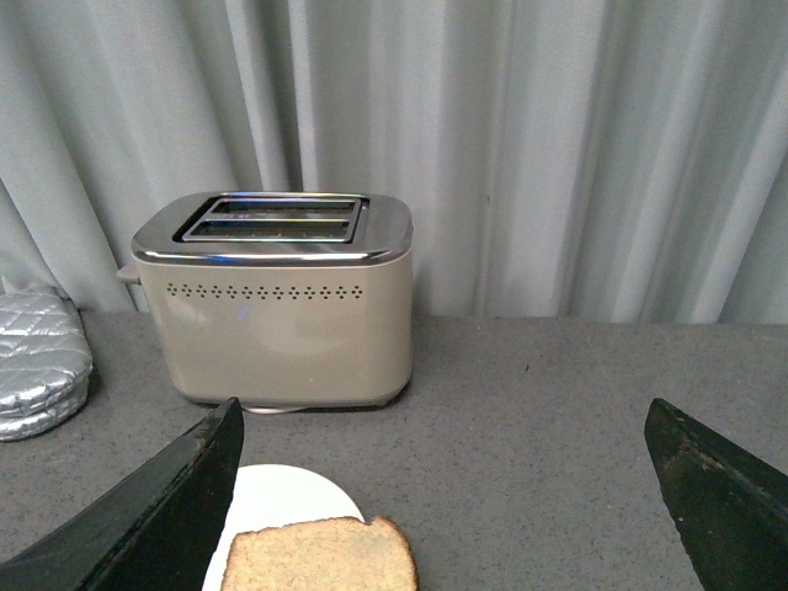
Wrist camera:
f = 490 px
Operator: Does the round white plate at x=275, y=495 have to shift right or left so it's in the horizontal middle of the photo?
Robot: right
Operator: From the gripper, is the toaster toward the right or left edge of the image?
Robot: left
